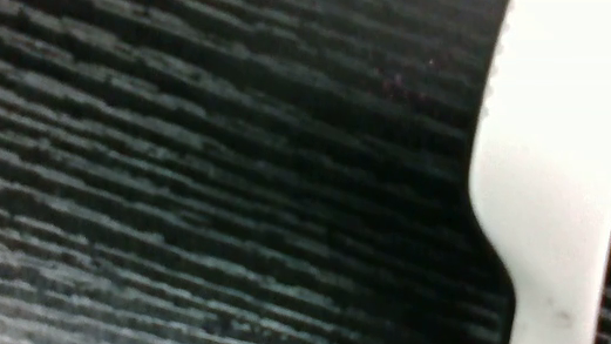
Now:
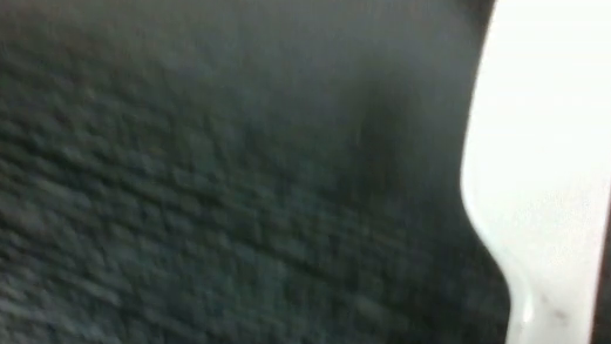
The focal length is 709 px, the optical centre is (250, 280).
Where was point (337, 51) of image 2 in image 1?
out of view
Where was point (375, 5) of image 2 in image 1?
out of view
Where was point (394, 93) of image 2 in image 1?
out of view
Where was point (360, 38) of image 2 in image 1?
out of view
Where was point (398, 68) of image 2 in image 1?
out of view
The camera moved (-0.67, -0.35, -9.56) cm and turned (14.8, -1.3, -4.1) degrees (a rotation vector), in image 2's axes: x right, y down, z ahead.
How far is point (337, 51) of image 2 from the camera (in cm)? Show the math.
In image 1: out of view, so can't triangulate
Depth ≈ 19.7 cm
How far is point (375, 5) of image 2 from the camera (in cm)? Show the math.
In image 1: out of view, so can't triangulate
Depth ≈ 19.9 cm
